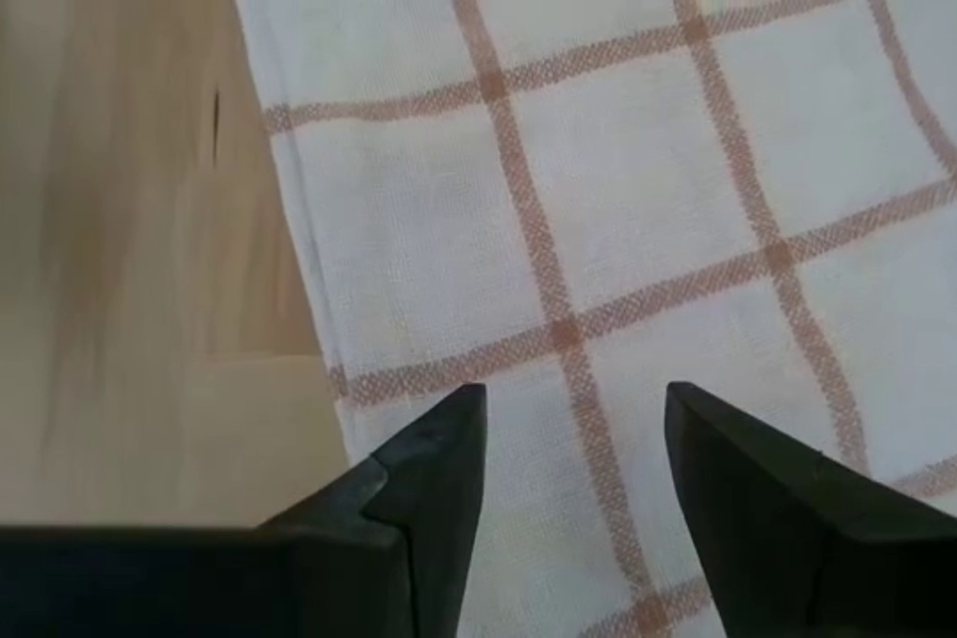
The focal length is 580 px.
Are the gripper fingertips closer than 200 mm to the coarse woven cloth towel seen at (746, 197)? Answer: yes
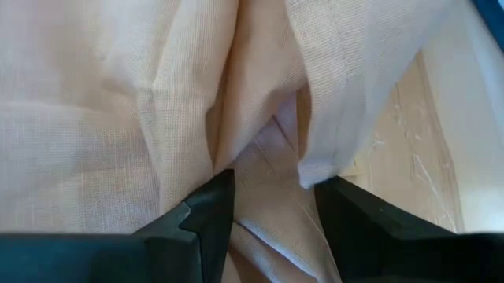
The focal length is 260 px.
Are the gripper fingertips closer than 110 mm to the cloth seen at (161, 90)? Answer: yes
